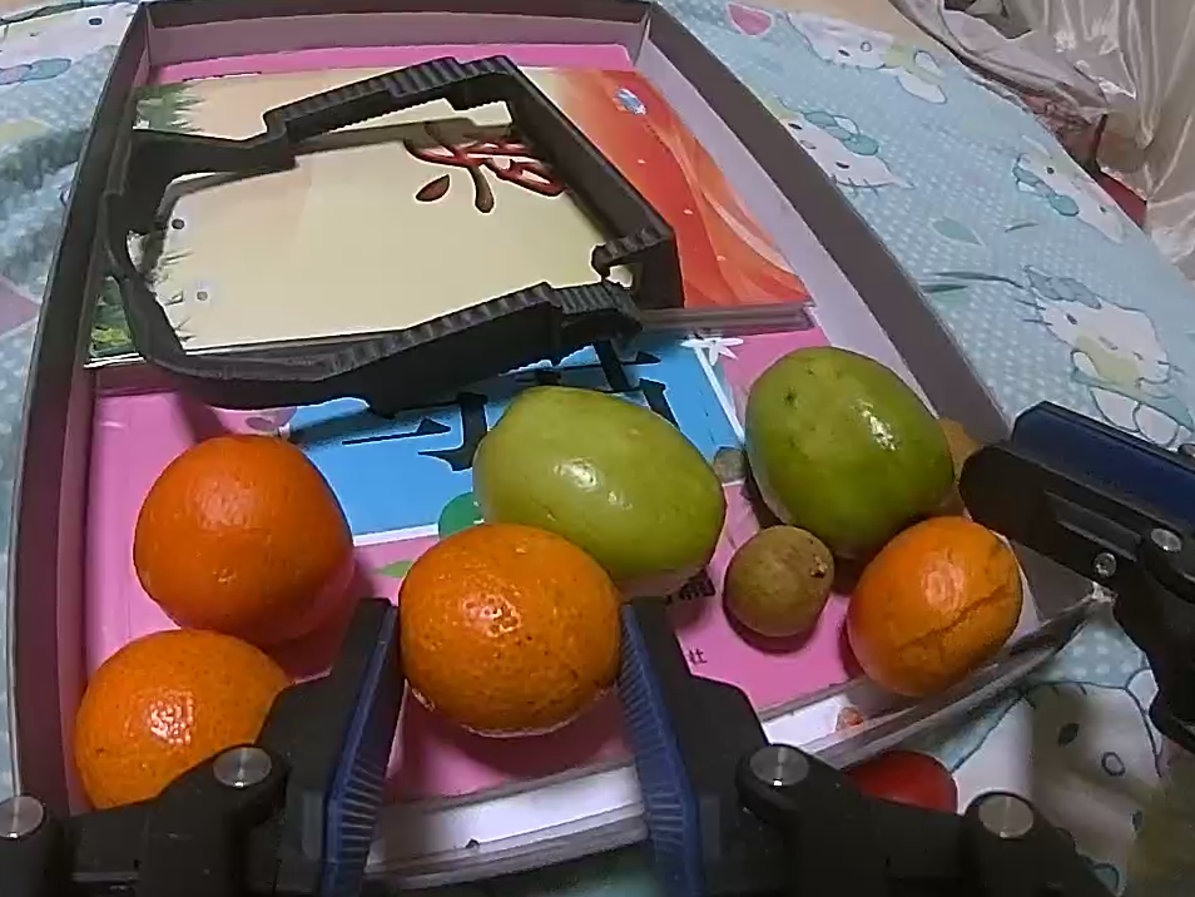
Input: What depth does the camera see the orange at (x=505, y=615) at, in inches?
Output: 4.3 in
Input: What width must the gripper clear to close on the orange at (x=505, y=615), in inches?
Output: 1.3 in
